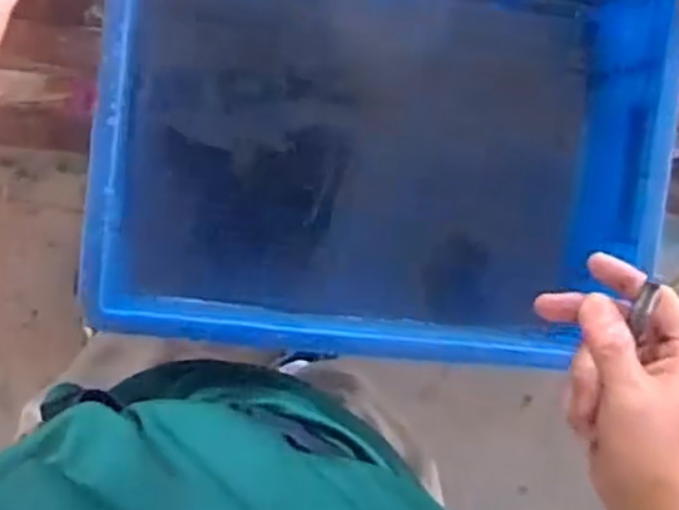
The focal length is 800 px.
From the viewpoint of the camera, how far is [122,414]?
19.11 inches

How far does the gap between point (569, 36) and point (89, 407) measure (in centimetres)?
44.0

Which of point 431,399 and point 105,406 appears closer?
point 105,406

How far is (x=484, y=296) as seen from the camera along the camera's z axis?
2.340 ft

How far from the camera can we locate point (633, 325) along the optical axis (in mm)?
476

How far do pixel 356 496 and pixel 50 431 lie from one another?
19.7cm

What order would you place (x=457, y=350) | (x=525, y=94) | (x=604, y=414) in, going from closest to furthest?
(x=604, y=414) < (x=457, y=350) < (x=525, y=94)

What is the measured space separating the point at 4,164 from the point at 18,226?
4.20 inches

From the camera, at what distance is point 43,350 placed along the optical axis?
4.525 ft

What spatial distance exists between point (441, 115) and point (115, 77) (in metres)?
0.277

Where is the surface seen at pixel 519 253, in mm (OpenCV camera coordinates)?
(155, -1, 695)

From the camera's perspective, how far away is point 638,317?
0.474 m

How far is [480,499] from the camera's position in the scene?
5.025 ft

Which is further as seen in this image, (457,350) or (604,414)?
(457,350)

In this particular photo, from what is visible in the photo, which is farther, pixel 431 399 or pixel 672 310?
pixel 431 399

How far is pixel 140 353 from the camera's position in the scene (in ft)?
2.490

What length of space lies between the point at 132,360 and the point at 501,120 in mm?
396

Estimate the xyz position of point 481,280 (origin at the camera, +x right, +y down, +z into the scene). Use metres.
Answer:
(0.126, 0.022, 0.711)

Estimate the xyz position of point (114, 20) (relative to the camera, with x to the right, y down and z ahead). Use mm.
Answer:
(-143, -149, 514)

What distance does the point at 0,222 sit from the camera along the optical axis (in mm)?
1314

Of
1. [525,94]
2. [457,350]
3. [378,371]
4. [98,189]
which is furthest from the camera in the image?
[378,371]

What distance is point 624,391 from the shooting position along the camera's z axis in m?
0.450

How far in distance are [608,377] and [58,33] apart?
0.505 metres
